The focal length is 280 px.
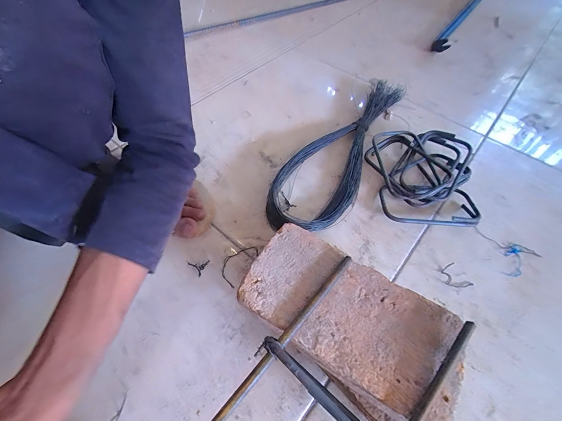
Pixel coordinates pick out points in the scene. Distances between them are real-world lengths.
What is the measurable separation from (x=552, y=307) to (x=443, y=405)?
0.287 meters

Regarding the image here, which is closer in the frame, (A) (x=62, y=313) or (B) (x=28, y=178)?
(B) (x=28, y=178)

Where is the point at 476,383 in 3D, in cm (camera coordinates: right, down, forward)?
(22.2, 19.8, 31.5)

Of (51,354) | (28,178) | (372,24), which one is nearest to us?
(28,178)

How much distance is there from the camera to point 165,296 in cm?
35.7

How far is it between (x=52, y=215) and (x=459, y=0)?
1022mm

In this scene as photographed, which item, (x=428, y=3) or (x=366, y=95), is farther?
(x=428, y=3)

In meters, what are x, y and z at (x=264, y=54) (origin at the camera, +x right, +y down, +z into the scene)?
(-0.040, -0.375, 0.665)

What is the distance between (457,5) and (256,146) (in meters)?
0.701

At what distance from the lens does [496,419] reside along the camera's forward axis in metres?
0.297

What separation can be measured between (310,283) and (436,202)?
286 mm

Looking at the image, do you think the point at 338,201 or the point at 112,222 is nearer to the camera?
the point at 112,222

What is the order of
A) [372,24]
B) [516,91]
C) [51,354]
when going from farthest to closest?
[372,24], [516,91], [51,354]

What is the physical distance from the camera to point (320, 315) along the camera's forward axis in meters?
0.259

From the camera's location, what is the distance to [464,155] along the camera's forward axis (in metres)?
0.466

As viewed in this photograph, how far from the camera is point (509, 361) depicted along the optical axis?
1.078ft

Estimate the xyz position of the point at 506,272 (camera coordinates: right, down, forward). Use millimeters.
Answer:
(320, 88, 394)

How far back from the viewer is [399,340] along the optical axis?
0.248 metres

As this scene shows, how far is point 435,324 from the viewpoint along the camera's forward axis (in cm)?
25.5

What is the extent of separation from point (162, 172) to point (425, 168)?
408 millimetres

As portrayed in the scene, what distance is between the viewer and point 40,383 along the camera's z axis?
18.0 cm

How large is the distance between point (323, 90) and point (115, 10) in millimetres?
480

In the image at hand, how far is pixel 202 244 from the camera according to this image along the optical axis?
40.1cm
